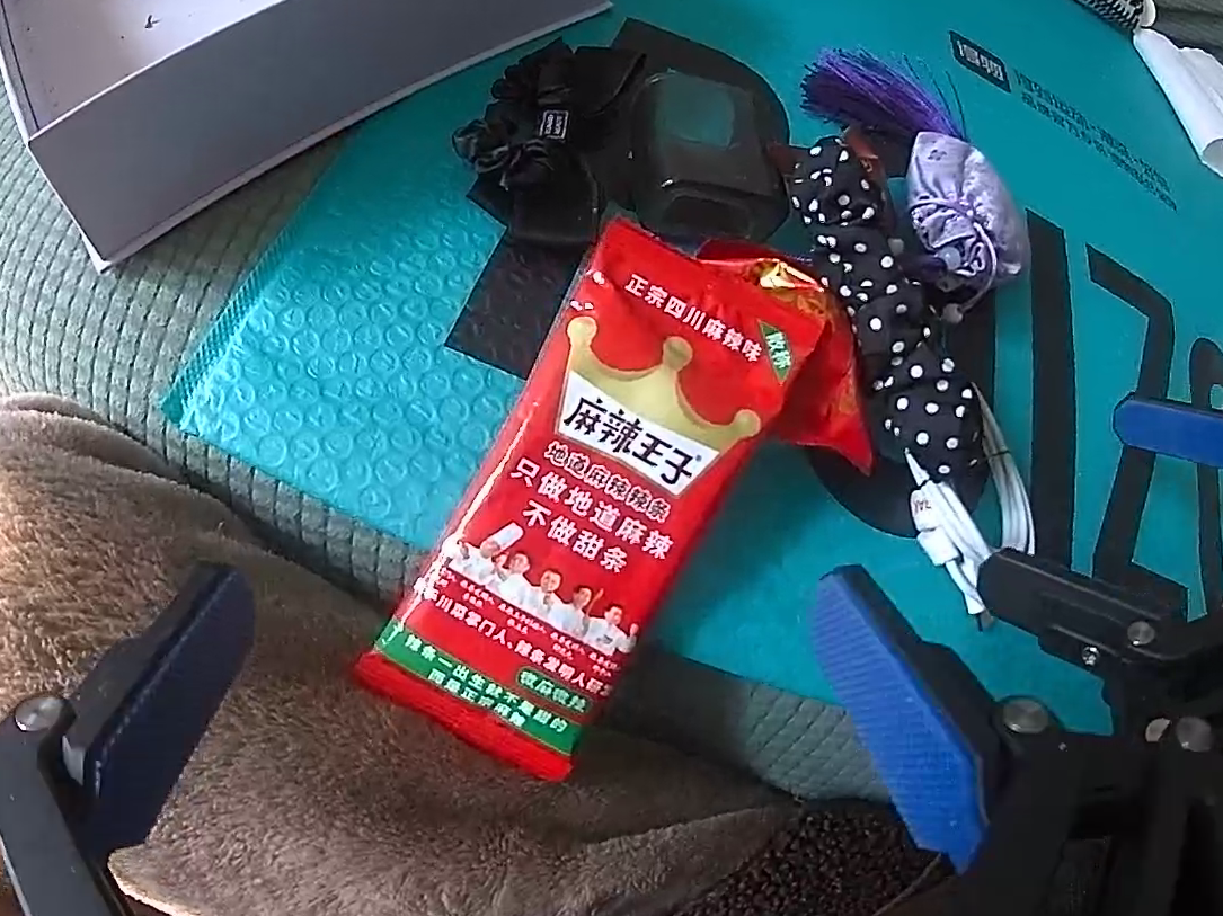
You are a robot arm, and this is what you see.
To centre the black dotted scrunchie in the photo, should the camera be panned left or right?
Right
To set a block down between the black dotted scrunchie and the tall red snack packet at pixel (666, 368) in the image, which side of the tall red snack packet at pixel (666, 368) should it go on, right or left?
Right
